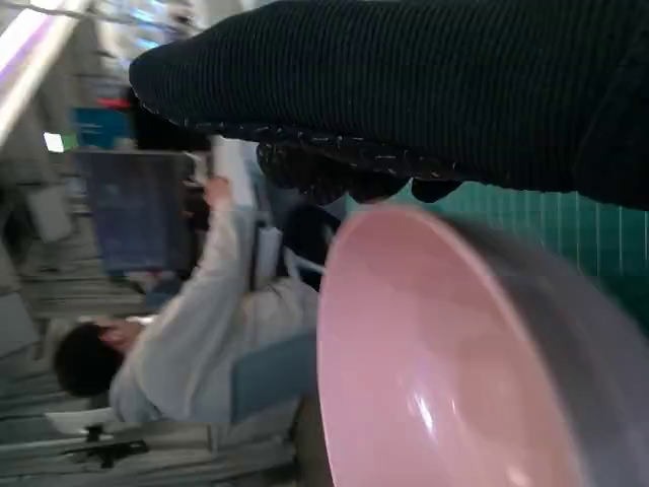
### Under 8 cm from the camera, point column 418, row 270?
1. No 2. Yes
1

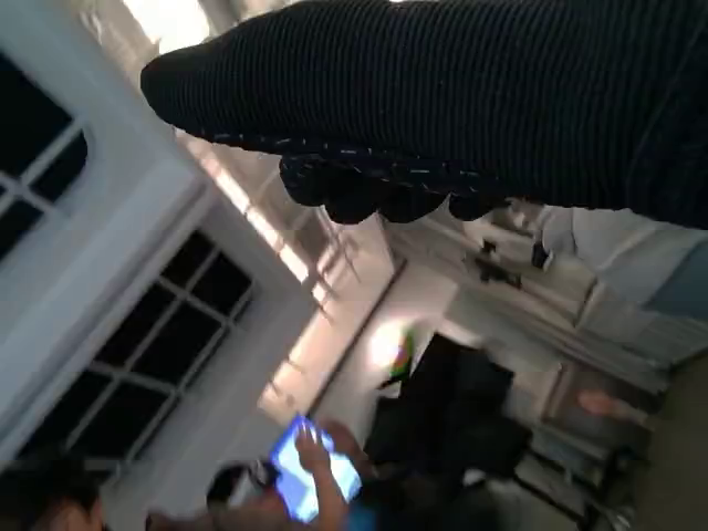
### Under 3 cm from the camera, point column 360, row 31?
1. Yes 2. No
2

